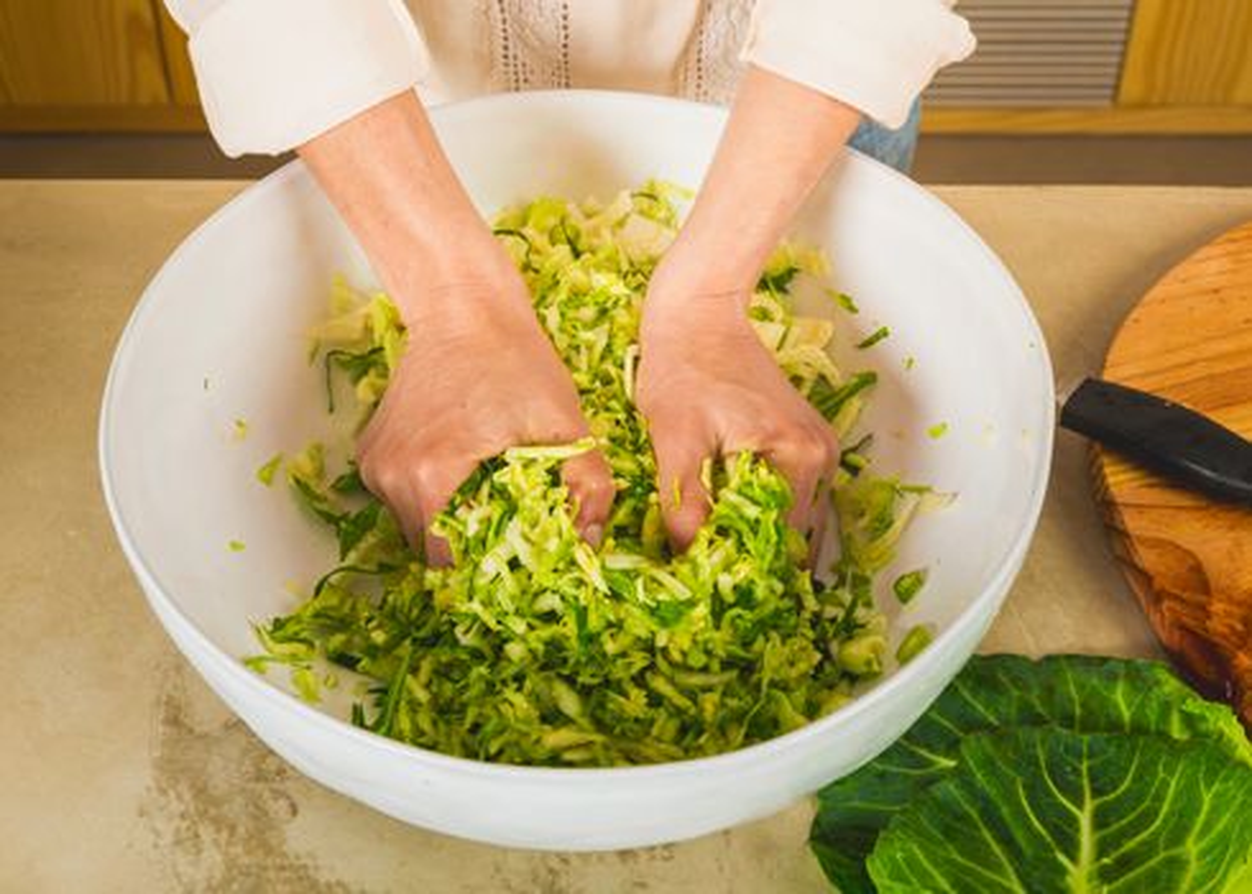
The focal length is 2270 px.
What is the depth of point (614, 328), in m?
1.082
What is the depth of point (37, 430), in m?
1.132
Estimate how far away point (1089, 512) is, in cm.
109.9
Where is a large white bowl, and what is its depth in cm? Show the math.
Position in the image: (269, 384)
Opposite edges: (108, 476), (1051, 430)
Size in the image = √((1051 − 108)² + (476 − 430)²) = 944 px
True size ≈ 42.0 cm
Distance from the camera = focal length × true size ÷ size in the image = 2270 × 42.0 ÷ 944 = 101.0 cm
